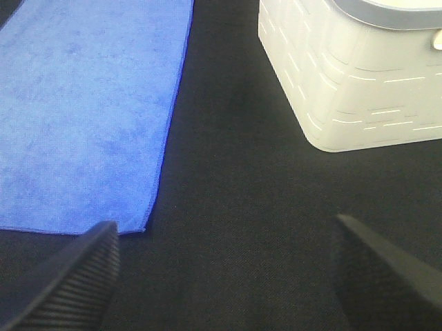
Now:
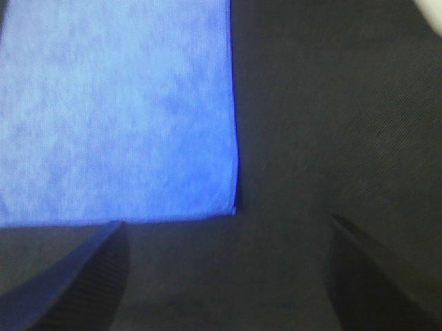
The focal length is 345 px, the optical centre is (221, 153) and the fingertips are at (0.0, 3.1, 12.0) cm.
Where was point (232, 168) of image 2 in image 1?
[149, 202]
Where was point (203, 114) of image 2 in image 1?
[136, 160]
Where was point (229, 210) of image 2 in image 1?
[139, 230]
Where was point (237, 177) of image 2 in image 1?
[152, 209]
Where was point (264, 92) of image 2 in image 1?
[187, 155]
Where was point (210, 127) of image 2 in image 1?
[139, 170]
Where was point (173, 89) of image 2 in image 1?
[116, 137]
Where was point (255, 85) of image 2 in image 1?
[182, 149]
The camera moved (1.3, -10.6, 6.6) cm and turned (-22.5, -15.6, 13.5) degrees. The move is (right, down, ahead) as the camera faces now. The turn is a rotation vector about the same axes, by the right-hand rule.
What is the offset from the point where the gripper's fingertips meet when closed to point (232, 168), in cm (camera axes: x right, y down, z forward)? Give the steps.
In image 1: (149, 202)
Lens distortion: small
Corrected for the turn = (149, 202) rotated by (22.5, 15.6, -13.5) degrees = (241, 69)
Parallax in y = 69 - 168 = -99 px
Pixels from centre = 69 - 153 = -84 px
Depth = (focal length · move down - pixels from centre · move ahead) / parallax = (345 · (-10.6) - (-84) · 6.6) / (-99) = (-3657 - (-554.4)) / (-99) = -3102.6 / (-99) = 31.3 cm
Right of the camera = (x - centre x) · depth / focal length = (232 - 221) · 31.3 / 345 = 1.0 cm
Down from the camera = (y - centre y) · depth / focal length = (168 - 153) · 31.3 / 345 = 1.4 cm
Offset = (right, down, depth) - fingertips = (1.0, 1.4, 31.3) - (0.0, 3.1, 12.0) = (1.0, -1.7, 19.3) cm
Between the fingers? no
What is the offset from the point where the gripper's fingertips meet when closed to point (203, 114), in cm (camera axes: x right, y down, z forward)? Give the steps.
In image 1: (136, 160)
Lens distortion: small
Corrected for the turn = (136, 160) rotated by (22.5, 15.6, -13.5) degrees = (217, 30)
Parallax in y = 30 - 114 = -84 px
Pixels from centre = 30 - 153 = -123 px
Depth = (focal length · move down - pixels from centre · move ahead) / parallax = (345 · (-10.6) - (-123) · 6.6) / (-84) = (-3657 - (-811.8)) / (-84) = -2845.2 / (-84) = 33.9 cm
Right of the camera = (x - centre x) · depth / focal length = (203 - 221) · 33.9 / 345 = -1.8 cm
Down from the camera = (y - centre y) · depth / focal length = (114 - 153) · 33.9 / 345 = -3.8 cm
Offset = (right, down, depth) - fingertips = (-1.8, -3.8, 33.9) - (0.0, 3.1, 12.0) = (-1.8, -6.9, 21.9) cm
Between the fingers? no
